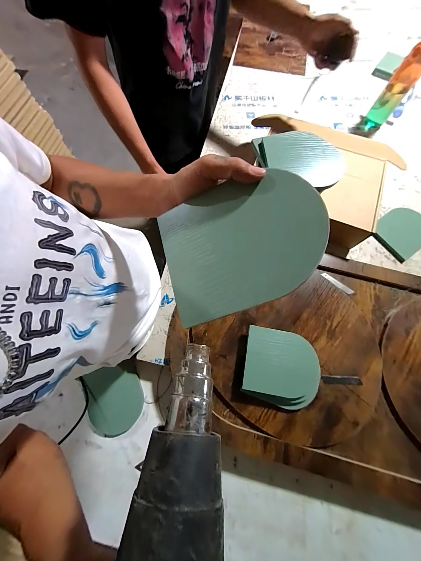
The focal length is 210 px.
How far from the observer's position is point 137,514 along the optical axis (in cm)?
13.2

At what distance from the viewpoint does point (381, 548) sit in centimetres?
48.0

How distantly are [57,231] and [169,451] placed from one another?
218 millimetres

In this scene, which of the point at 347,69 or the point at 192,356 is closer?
the point at 192,356

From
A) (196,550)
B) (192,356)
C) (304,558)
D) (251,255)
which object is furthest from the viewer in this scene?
(304,558)

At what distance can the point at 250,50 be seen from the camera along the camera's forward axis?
3.254ft

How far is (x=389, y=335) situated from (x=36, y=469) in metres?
0.79

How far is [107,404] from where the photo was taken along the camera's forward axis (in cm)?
56.8

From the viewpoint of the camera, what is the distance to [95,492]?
49.3 cm

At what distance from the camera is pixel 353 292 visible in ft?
1.98

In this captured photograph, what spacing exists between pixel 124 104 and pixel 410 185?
95.8cm

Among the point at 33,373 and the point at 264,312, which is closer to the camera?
the point at 33,373

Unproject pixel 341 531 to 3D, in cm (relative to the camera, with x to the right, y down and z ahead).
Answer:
(30.4, 58.3, 48.5)

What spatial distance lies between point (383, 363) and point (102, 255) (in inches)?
27.88

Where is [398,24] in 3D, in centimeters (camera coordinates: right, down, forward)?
(94.7, -128.5, 105.2)

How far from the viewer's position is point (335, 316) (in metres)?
0.58

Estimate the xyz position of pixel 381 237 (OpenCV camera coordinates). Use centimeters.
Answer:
(55.3, -13.8, 67.5)

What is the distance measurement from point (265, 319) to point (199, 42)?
30.09 inches

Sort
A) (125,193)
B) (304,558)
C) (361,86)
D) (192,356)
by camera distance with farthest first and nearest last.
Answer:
(361,86) → (304,558) → (125,193) → (192,356)

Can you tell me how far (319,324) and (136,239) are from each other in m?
0.53

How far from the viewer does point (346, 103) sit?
34.42 inches

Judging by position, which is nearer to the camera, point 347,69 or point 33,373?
point 33,373

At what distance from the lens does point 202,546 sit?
0.406ft
